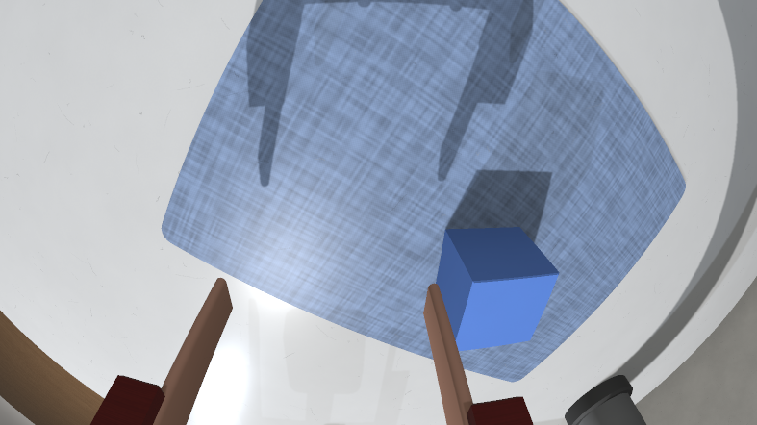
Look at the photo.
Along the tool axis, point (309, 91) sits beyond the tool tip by 5 centimetres.
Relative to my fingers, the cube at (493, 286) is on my right.
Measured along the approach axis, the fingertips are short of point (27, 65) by 4 centimetres.
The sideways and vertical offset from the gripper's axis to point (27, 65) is 18 centimetres to the left and 10 centimetres up.
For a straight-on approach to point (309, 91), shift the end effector 1 centimetre to the left and 7 centimetres up.
